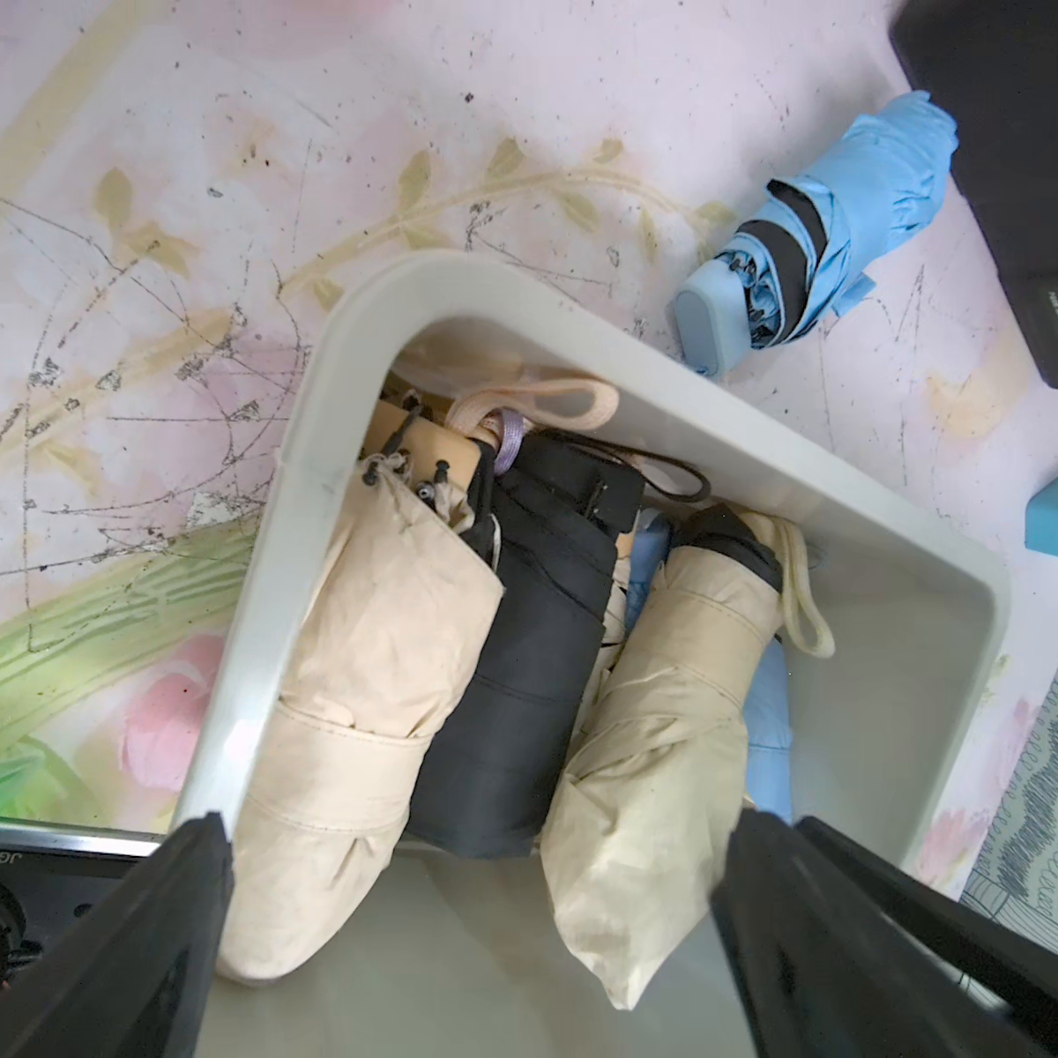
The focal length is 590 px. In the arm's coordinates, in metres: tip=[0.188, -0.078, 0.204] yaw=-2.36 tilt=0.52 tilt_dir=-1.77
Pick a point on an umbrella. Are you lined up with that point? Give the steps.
Umbrella: pixel (406, 597)
Spot straight below the gripper: (363, 667)
Offset right in the image ≈ 0.011 m
Offset up in the image ≈ 0.019 m
Image right, in the arm's axes = (cos(yaw), sin(yaw)) = (cos(-2.36), sin(-2.36)) = (-0.710, -0.704)
Image up, in the arm's axes = (-sin(yaw), cos(yaw)) = (0.704, -0.710)
Move = offset right * image right + offset up * image up = 0.011 * (-0.710, -0.704) + 0.019 * (0.704, -0.710) = (0.006, -0.021) m
Goal = tip + move = (0.188, -0.078) + (0.006, -0.021) = (0.194, -0.099) m
Distance to move = sqrt(0.006^2 + (-0.021)^2) = 0.022 m
Lined up (within 0.02 m)? 0.022 >= 0.02, so no
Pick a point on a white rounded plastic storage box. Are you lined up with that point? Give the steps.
White rounded plastic storage box: pixel (912, 589)
Spot straight below the gripper: (363, 667)
Offset right in the image ≈ 0.245 m
Offset up in the image ≈ -0.013 m (measured parallel to the ground, though from here the point appears above the landing spot)
Image right, in the arm's axes = (cos(yaw), sin(yaw)) = (cos(-2.36), sin(-2.36)) = (-0.710, -0.704)
Image up, in the arm's axes = (-sin(yaw), cos(yaw)) = (0.704, -0.710)
Move = offset right * image right + offset up * image up = 0.245 * (-0.710, -0.704) + (-0.013) * (0.704, -0.710) = (-0.183, -0.163) m
Goal = tip + move = (0.188, -0.078) + (-0.183, -0.163) = (0.005, -0.241) m
Distance to move = sqrt((-0.183)^2 + (-0.163)^2) = 0.245 m
Lined up (within 0.02 m)? 0.245 >= 0.02, so no
